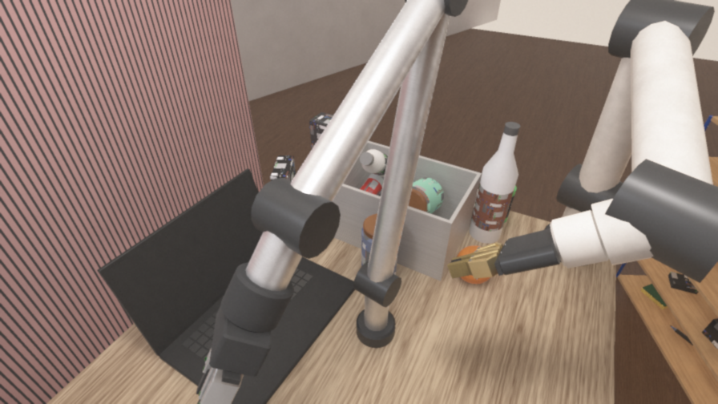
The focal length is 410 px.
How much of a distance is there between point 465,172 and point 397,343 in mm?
414

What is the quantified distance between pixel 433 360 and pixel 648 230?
0.453 metres

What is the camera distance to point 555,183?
8.011 ft

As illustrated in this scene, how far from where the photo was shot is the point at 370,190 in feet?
3.250

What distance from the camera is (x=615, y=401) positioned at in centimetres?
142.5

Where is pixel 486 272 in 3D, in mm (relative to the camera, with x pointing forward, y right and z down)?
(518, 162, 90)

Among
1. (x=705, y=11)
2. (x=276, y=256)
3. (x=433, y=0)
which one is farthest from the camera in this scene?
(x=705, y=11)

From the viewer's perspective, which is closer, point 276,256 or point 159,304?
point 276,256

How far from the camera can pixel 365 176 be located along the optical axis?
3.599 ft

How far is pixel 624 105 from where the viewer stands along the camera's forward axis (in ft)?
2.332

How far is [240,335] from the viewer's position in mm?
379

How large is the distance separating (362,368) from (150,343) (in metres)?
0.385

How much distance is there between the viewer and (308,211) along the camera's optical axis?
35.7 cm

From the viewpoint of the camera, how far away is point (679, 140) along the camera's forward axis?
0.464m

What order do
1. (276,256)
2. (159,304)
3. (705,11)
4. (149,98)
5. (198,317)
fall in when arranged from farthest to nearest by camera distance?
(149,98) > (198,317) > (159,304) > (705,11) > (276,256)

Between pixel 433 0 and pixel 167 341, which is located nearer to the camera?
pixel 433 0

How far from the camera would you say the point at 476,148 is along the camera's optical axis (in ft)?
9.050

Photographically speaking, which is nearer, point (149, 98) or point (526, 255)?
point (526, 255)

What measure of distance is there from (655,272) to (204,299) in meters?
1.745

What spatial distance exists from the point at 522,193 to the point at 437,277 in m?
1.671

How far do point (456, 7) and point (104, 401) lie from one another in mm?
820

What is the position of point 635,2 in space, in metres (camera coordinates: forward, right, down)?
(0.642, 0.437, -0.314)

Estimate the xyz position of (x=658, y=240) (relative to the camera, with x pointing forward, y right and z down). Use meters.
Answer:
(0.420, 0.309, 0.040)
